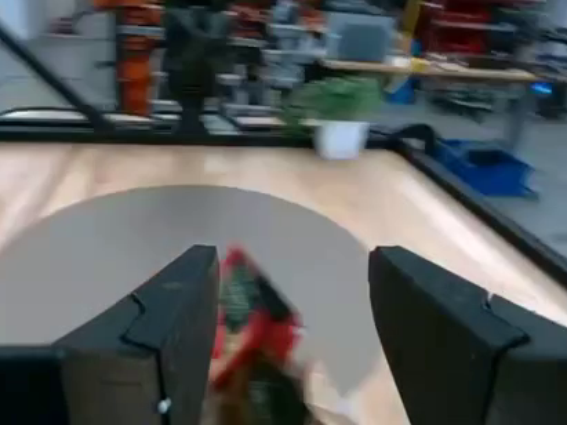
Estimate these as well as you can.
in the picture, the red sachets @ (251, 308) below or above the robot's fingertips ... below
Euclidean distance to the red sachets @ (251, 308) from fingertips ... 14.8 centimetres
